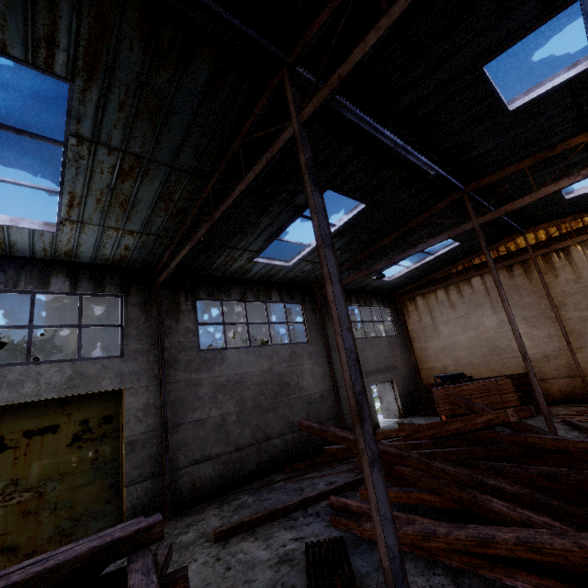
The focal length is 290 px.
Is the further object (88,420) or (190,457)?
(190,457)

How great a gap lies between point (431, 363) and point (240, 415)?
13.5 m

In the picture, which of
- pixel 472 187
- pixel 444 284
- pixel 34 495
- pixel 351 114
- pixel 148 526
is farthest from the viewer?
pixel 444 284

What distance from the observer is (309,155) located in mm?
4684

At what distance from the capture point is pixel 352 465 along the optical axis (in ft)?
34.7

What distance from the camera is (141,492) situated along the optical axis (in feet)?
27.8

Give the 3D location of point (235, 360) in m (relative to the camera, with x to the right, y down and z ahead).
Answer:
(-2.30, 2.63, 11.60)

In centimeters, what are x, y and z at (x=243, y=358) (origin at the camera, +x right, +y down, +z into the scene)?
(-202, 261, 1186)

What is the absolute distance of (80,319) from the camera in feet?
29.1

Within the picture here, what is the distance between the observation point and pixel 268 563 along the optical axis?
571 cm

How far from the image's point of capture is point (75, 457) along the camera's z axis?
26.1 feet

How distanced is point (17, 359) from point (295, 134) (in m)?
28.2

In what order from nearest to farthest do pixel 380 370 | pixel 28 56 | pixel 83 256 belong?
1. pixel 28 56
2. pixel 83 256
3. pixel 380 370

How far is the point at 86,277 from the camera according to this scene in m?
9.27

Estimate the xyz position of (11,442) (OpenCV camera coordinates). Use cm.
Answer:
(-703, 369, 732)

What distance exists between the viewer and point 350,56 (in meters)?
4.05

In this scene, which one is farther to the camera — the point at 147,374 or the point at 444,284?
the point at 444,284

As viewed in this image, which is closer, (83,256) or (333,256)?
(333,256)

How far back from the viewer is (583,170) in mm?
8031

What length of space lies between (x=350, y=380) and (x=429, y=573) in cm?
389

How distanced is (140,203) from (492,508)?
32.1ft

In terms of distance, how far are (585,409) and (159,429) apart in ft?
56.2

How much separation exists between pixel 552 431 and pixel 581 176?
707cm
